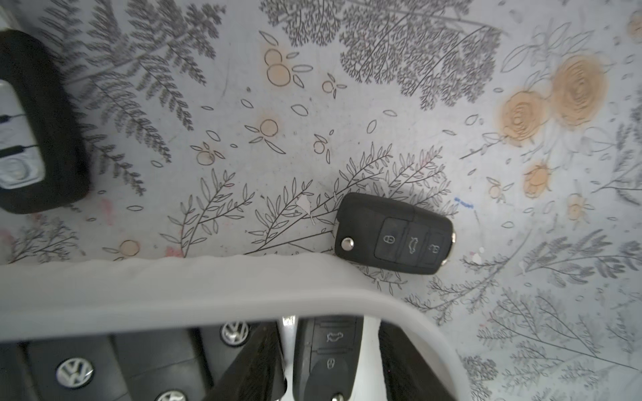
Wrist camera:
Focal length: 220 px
**How far is point (590, 350) beyond the car key @ (328, 361) as seen from the camera in centimeters? A rough figure will do. Format: JSON**
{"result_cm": 5}

**What's the 3D distance the car key @ (328, 361) to the loose fob @ (393, 234) in centimeters? A rough figure will do. Format: JSON**
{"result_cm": 7}

**Give me the range from the camera to point (452, 89). [centimeters] A rough figure will do. Format: JSON**
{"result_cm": 12}

**What is the depth value of the loose fob @ (393, 234) in centimeters? A rough figure will do. Format: JSON**
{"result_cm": 11}

